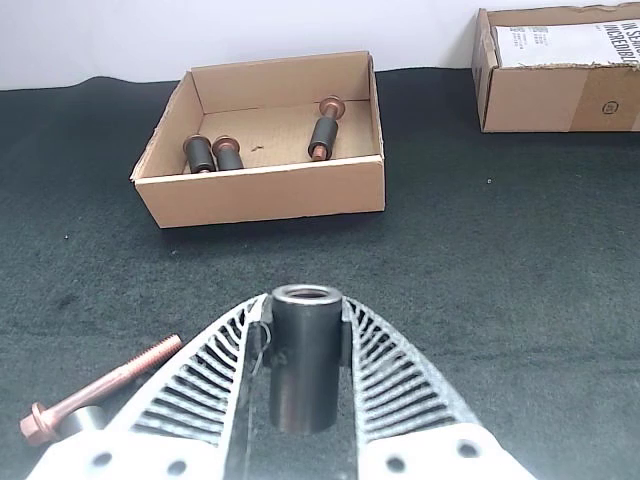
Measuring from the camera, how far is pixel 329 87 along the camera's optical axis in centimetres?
39.8

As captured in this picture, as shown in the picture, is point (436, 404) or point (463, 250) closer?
point (436, 404)

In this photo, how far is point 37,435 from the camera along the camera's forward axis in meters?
0.21

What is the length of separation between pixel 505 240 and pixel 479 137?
0.11 meters

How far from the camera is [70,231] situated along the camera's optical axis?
0.33 meters

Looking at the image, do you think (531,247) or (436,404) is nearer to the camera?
(436,404)

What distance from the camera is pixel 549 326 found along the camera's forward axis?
23.8 cm

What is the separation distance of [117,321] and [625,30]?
0.41 m

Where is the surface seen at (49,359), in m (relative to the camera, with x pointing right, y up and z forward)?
(-0.145, -0.069, 0.248)

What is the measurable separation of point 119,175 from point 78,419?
8.49 inches

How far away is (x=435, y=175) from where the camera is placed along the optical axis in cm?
33.0

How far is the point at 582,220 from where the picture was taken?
286 mm

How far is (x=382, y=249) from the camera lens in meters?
0.29

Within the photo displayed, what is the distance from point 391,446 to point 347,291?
190mm

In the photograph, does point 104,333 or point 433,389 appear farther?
point 104,333

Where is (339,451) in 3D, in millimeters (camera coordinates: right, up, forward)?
(11, -98, 204)

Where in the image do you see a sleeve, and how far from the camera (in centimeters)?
(305,365), 11.6 centimeters

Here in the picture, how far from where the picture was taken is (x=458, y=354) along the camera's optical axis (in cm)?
23.2
